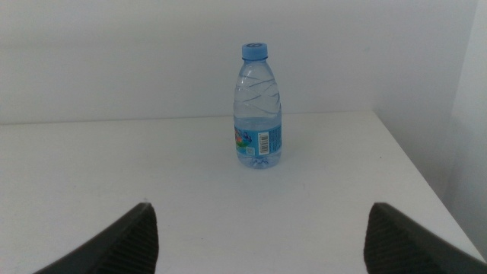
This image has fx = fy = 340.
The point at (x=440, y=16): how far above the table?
16.6 cm
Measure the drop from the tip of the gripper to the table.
17.5 cm
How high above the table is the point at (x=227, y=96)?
4.0 cm
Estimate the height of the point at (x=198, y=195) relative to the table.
0.0 cm
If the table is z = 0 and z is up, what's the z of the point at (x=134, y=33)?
15.8 cm
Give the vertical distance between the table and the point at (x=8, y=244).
0.0 cm
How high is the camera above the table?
25.7 cm
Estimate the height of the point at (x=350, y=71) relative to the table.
8.0 cm
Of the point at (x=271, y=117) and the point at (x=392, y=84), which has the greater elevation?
the point at (x=271, y=117)
